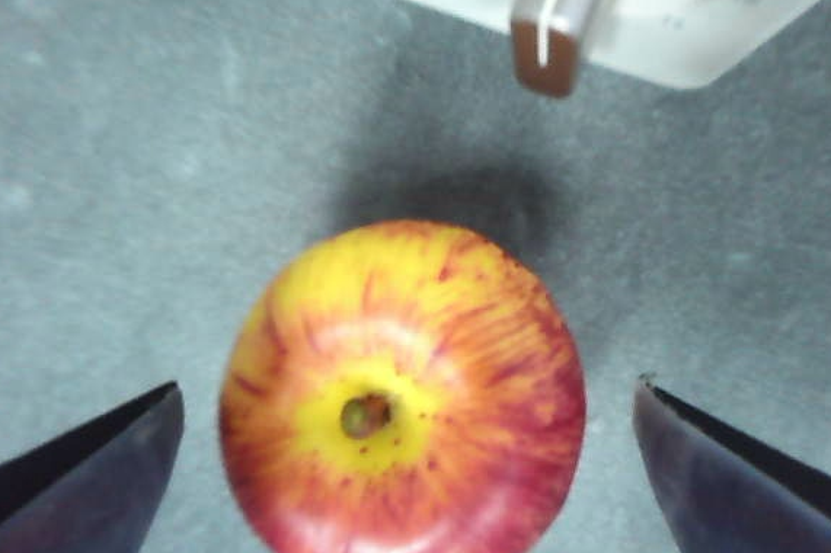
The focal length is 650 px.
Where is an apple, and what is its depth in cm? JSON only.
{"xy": [400, 412], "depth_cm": 10.7}
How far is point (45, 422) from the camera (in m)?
0.185
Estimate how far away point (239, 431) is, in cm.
11.1
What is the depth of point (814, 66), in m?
0.164
